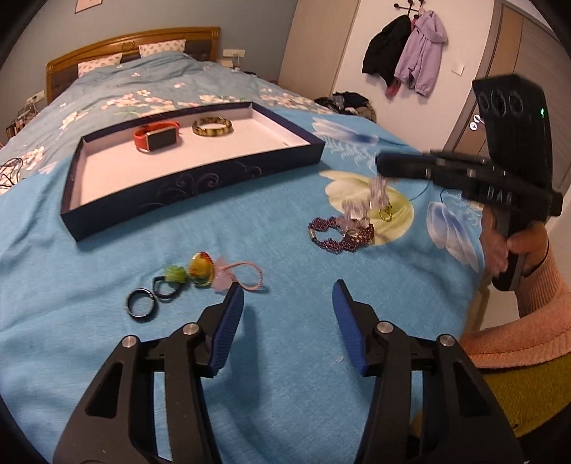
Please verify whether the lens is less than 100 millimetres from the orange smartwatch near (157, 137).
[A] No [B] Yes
A
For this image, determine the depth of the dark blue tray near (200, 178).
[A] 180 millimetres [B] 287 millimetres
A
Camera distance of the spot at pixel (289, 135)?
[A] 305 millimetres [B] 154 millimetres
A
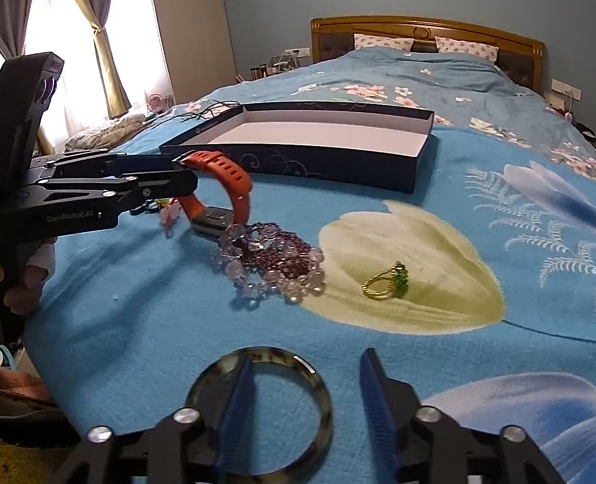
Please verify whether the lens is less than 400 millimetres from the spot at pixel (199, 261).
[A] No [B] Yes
B
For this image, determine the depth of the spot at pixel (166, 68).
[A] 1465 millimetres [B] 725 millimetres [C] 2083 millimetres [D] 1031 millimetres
C
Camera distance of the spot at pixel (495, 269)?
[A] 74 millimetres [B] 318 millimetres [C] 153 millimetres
C
